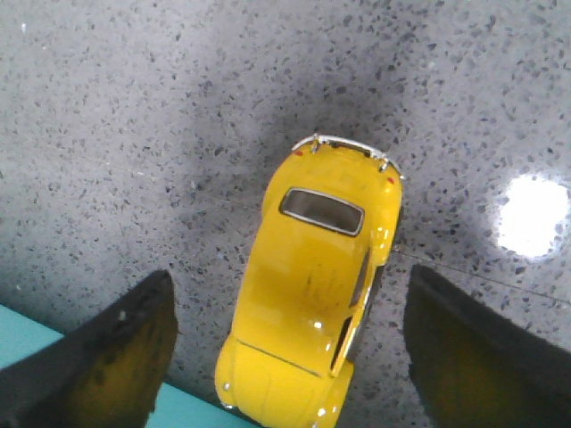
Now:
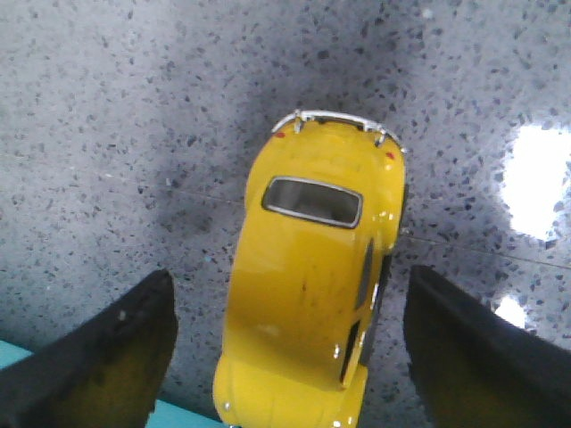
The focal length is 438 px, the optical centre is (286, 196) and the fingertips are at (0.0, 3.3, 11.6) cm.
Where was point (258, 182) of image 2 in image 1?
[277, 190]
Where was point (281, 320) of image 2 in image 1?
[285, 308]
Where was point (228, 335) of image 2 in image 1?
[236, 320]
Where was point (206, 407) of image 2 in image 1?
[203, 392]
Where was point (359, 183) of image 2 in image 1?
[362, 200]
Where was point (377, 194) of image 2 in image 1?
[377, 211]
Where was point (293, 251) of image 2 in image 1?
[301, 250]
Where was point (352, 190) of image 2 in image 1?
[357, 205]
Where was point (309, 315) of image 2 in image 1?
[310, 305]
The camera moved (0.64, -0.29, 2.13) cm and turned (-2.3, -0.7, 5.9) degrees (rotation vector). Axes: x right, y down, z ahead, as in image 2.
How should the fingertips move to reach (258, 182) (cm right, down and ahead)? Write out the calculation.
Same point in image 1: (277, 190)
Lens distortion: small
Corrected for the turn = (277, 190) rotated by (2.3, 0.7, -5.9) degrees = (281, 173)
Shift in x = 281 - 258 = 23 px
Pixels from centre = 281 - 286 = -5 px
Depth = (focal length · move right - pixels from centre · move ahead) / shift = (438 · 0.64 - (-5) · 2.13) / 23 = (280.32 - (-10.65)) / 23 = 290.97 / 23 = 12.7 cm
Right of the camera = (x - centre x) · depth / focal length = (258 - 286) · 12.7 / 438 = -0.8 cm
Down from the camera = (y - centre y) · depth / focal length = (182 - 196) · 12.7 / 438 = -0.4 cm
From the fingertips = (right, down, depth) - fingertips = (-0.8, -0.4, 12.7) - (0.0, 3.3, 11.6) = (-0.8, -3.7, 1.1) cm
Would the fingertips close on that exact spot? no
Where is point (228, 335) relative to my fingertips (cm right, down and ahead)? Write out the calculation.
Same point in image 1: (236, 320)
Lens distortion: small
Corrected for the turn = (236, 320) rotated by (2.3, 0.7, -5.9) degrees = (254, 305)
Shift in y = 305 - 335 = -30 px
Pixels from centre = 305 - 196 = 109 px
Depth = (focal length · move down - pixels from centre · move ahead) / shift = (438 · (-0.29) - 109 · 2.13) / (-30) = (-127.02 - 232.17) / (-30) = -359.19 / (-30) = 12.0 cm
Right of the camera = (x - centre x) · depth / focal length = (228 - 286) · 12.0 / 438 = -1.6 cm
Down from the camera = (y - centre y) · depth / focal length = (335 - 196) · 12.0 / 438 = 3.8 cm
From the fingertips = (right, down, depth) - fingertips = (-1.6, 3.8, 12.0) - (0.0, 3.3, 11.6) = (-1.6, 0.5, 0.4) cm
Would the fingertips close on that exact spot? yes
